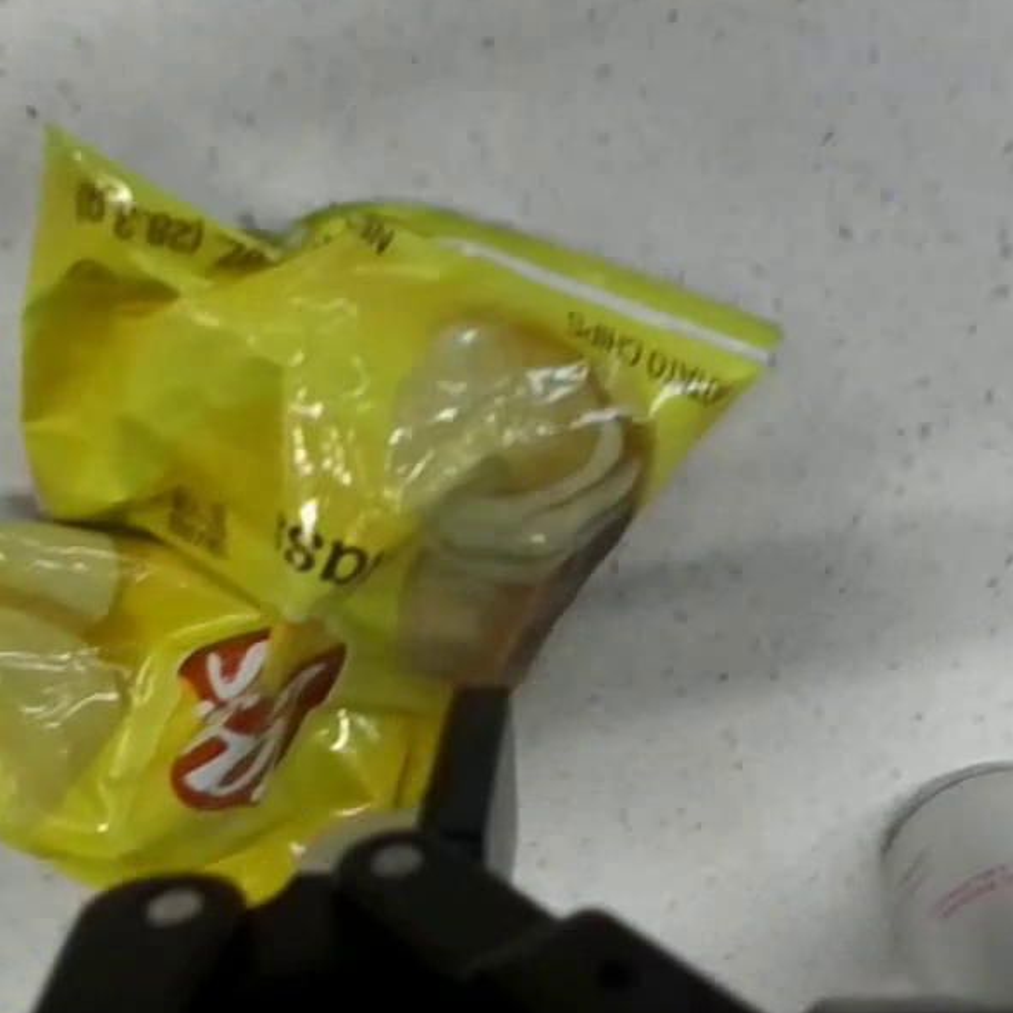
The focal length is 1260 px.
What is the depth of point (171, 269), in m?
0.206
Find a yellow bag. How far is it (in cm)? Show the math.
Position in the image: (378, 400)
Opposite edges: (26, 309), (639, 509)
Apparent span = √((639 − 26)² + (509 − 309)²) = 645 px
Physical span ≈ 11.0 cm
Distance from the camera = focal length × physical span ÷ apparent span = 1260 × 11.0 ÷ 645 = 21.5 cm
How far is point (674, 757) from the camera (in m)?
0.282
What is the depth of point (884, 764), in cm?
28.3
